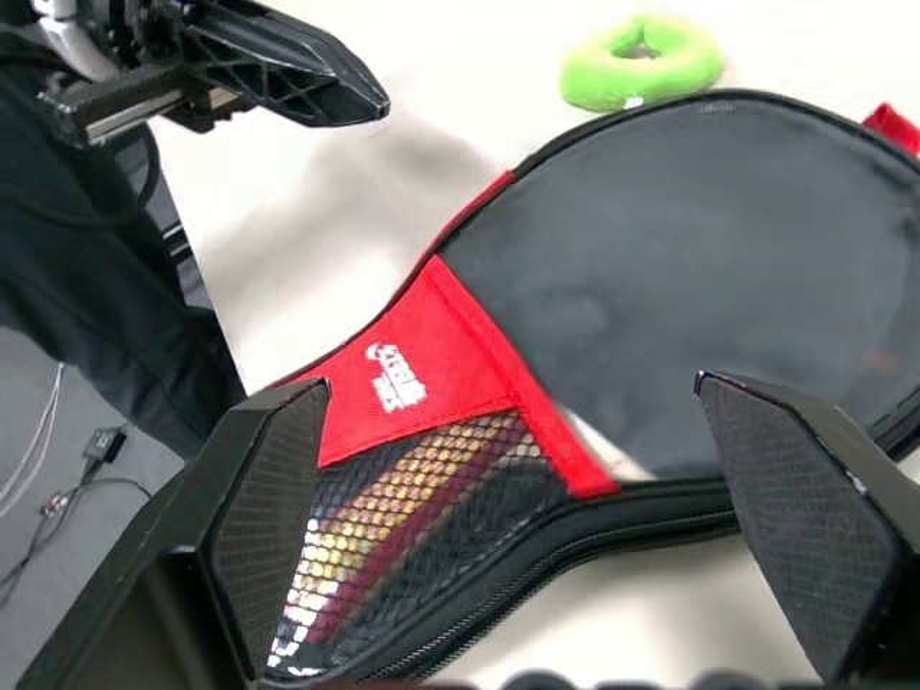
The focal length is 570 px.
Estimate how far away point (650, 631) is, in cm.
15.6
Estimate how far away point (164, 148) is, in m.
0.420
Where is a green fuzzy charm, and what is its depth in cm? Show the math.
Position in the image: (601, 78)
Edge pixels: (560, 79), (714, 43)
Apparent size = √((714 − 560)² + (79 − 43)²) = 158 px
True size ≈ 7.3 cm
Depth = focal length × true size ÷ apparent size = 570 × 7.3 ÷ 158 = 26.3 cm
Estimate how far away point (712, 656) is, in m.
0.149
